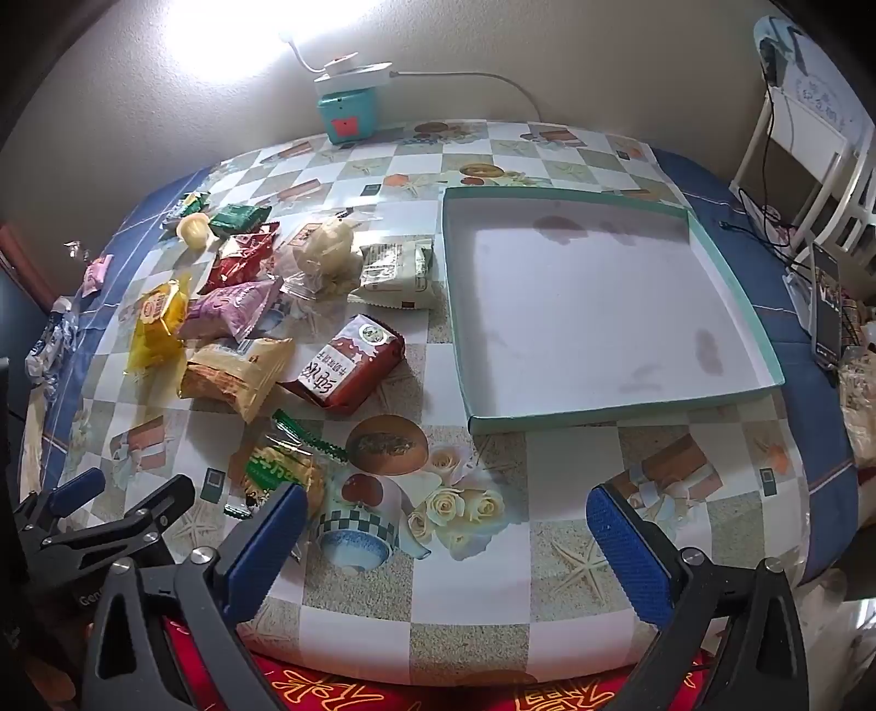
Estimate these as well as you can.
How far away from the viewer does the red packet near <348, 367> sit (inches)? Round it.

about 8in

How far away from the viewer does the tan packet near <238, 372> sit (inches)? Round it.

about 7in

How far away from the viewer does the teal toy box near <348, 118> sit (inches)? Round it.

about 15in

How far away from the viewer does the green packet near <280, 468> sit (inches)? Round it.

about 7in

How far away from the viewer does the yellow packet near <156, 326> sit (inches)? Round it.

about 9in

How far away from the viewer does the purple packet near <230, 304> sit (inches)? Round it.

about 8in

